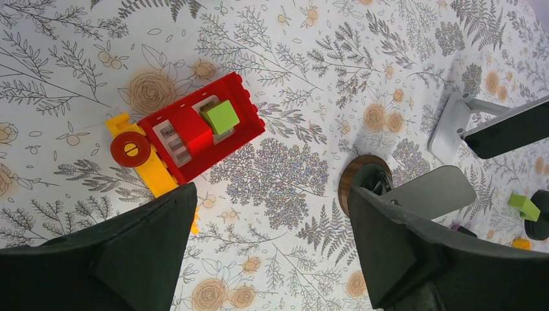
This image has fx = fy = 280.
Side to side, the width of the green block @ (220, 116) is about 27 millimeters.
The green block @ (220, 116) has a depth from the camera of 260 millimeters.
